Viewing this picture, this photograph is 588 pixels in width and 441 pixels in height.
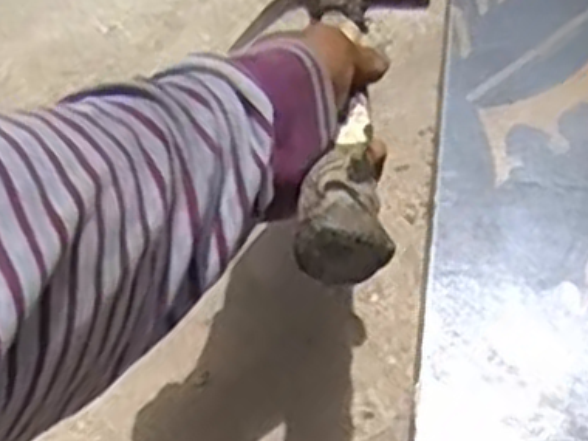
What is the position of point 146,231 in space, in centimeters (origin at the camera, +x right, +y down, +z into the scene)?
(-4.9, 0.4, 36.8)

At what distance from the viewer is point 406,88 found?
70.1cm

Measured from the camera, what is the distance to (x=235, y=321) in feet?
2.008

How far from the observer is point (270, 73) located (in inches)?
18.69

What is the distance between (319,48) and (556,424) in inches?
8.23

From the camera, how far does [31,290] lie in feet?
0.997

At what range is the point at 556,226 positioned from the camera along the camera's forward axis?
581 mm

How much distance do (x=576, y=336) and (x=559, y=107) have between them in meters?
0.144

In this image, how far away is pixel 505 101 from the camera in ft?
2.051

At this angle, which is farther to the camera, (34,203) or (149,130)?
(149,130)

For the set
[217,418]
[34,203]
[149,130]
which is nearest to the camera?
[34,203]

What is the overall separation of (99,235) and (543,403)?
268mm

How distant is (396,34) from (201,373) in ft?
0.880

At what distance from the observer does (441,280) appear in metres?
0.567

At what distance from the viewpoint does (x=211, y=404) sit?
0.587 m

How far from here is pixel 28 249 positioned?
1.013ft

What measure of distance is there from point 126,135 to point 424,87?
0.350m

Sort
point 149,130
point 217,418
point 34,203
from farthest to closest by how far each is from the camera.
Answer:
point 217,418 > point 149,130 > point 34,203

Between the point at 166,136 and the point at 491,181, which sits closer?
the point at 166,136

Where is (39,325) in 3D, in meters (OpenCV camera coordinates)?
(-0.073, 0.030, 0.318)

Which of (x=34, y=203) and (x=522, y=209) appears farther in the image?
(x=522, y=209)

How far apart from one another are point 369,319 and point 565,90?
174 mm

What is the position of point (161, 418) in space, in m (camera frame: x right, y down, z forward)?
(-0.070, 0.104, 0.585)
